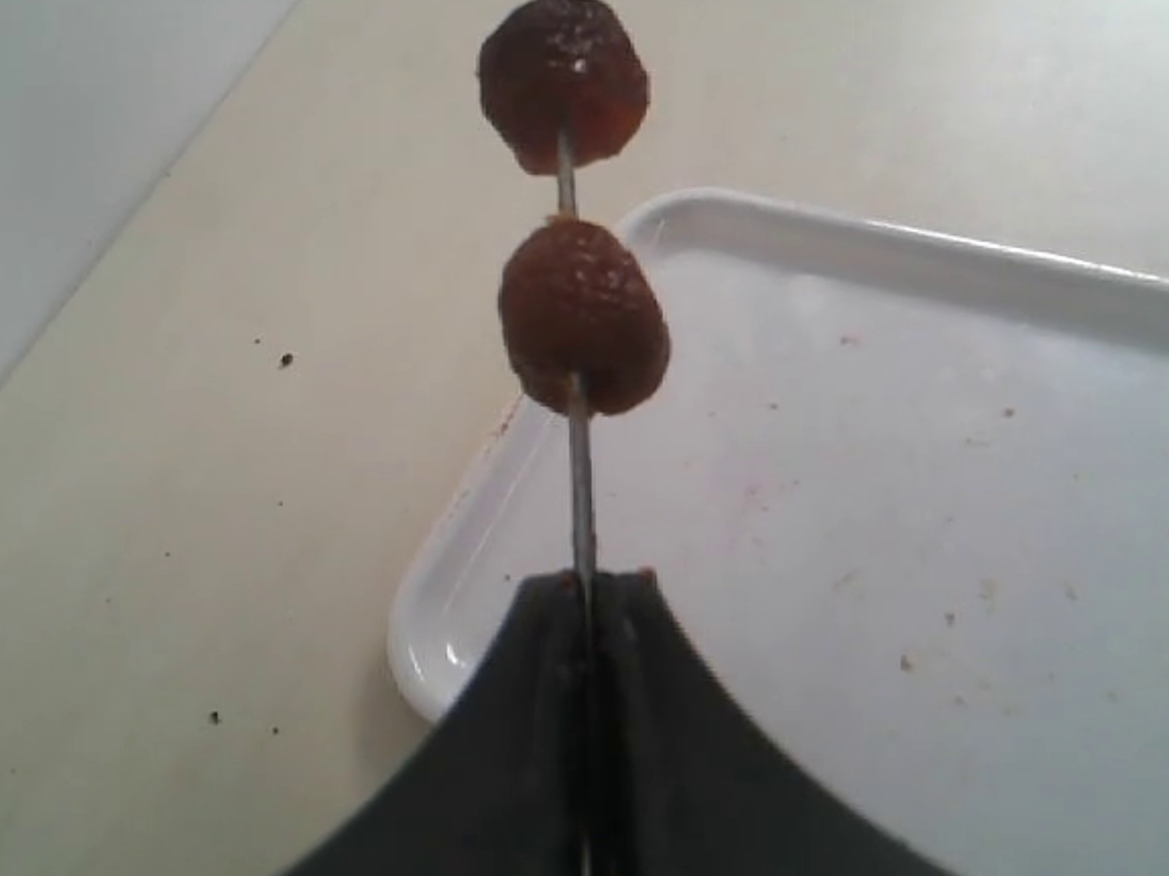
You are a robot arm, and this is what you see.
Tell me if the dates @ 566,82 would slide into a 0.05 m opening without touching the sides. Write 1 for yes and 0 for no. Answer: 1
